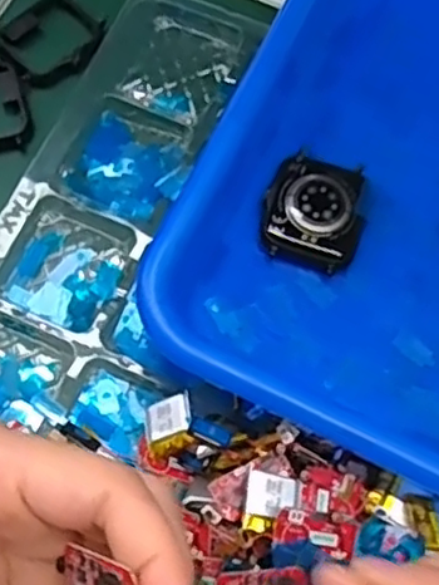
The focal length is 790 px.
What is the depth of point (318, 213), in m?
0.290
